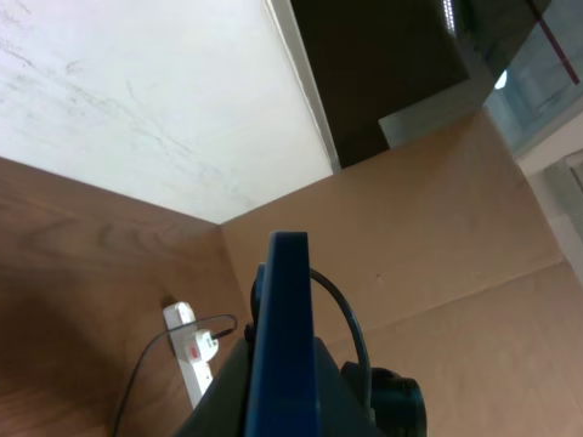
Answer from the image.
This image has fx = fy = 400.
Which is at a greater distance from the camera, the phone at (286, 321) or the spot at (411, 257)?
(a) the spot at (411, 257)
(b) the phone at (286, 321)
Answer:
(a) the spot at (411, 257)
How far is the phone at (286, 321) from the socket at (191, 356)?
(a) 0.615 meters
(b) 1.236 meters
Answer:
(a) 0.615 meters
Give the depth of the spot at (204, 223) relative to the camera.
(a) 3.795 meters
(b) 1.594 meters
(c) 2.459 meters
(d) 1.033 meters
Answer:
(d) 1.033 meters
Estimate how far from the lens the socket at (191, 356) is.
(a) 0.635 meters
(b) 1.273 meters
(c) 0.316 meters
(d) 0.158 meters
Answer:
(a) 0.635 meters
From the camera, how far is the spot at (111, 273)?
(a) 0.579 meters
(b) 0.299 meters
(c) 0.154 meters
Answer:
(a) 0.579 meters
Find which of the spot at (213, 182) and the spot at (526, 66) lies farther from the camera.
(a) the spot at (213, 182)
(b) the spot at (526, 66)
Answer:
(b) the spot at (526, 66)
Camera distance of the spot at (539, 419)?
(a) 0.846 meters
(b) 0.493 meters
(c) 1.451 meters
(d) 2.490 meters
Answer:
(a) 0.846 meters
